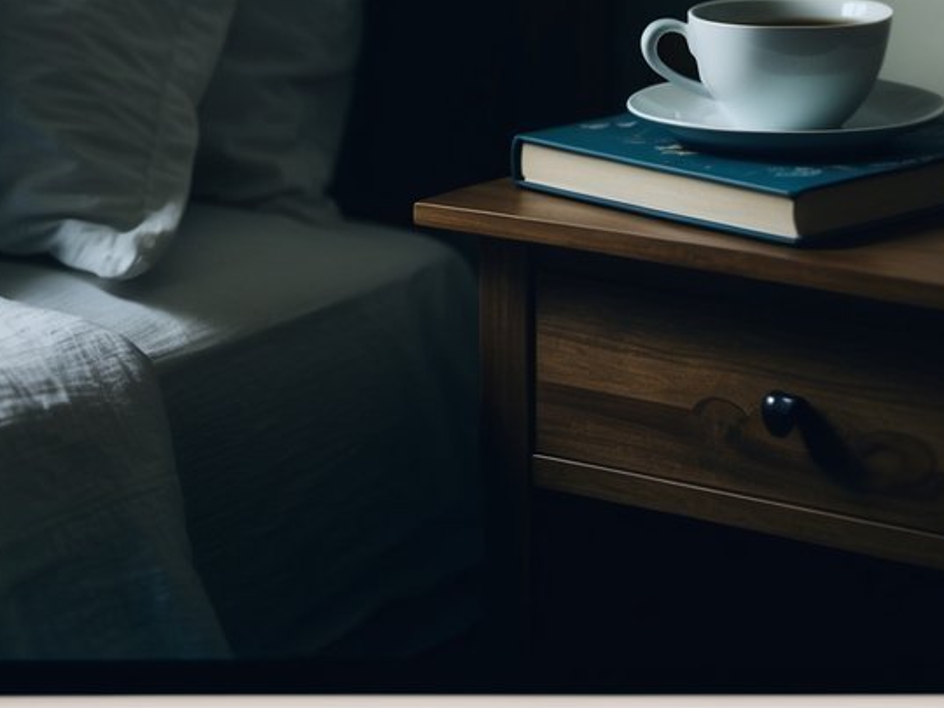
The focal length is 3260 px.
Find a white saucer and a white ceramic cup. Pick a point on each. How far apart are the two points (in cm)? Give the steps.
White saucer: at (812, 142), depth ~ 153.3 cm
White ceramic cup: at (780, 58), depth ~ 153.5 cm
Offset in the image plane ~ 4.2 cm
Depth offset = 153.5 - 153.3 = 0.2 cm
Total distance = sqrt(offset in the image plane**2 + depth offset**2) = sqrt(4.2**2 + 0.2**2) = 4.2 cm
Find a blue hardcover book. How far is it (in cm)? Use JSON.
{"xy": [778, 184], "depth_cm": 148.6}
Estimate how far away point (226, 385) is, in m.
1.654
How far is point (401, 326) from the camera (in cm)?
176.8
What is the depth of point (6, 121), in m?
1.686
